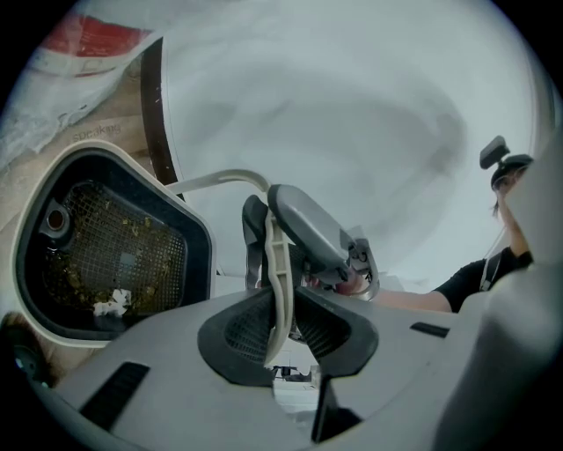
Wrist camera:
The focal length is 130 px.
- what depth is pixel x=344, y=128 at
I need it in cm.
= 22.6
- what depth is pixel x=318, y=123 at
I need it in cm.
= 22.7
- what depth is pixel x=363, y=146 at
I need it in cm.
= 24.0
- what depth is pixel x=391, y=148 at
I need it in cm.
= 23.3
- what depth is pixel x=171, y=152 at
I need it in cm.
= 25.4
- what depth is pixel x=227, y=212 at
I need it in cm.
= 34.3
